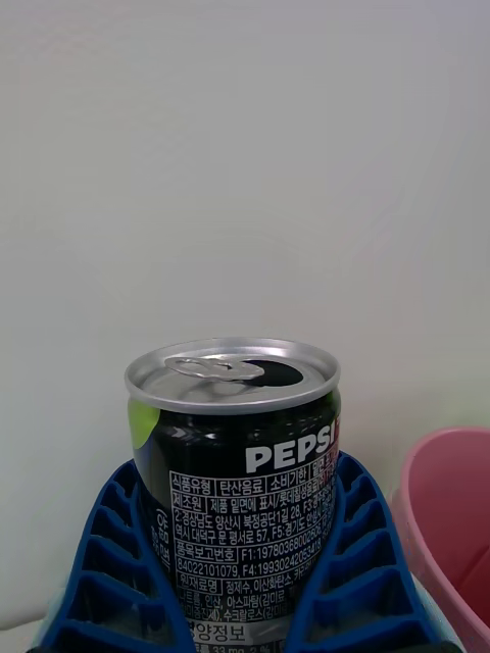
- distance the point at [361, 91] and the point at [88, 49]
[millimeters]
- around 162 millimetres
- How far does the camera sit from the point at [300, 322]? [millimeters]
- around 292 millimetres
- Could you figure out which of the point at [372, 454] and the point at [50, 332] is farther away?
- the point at [372, 454]
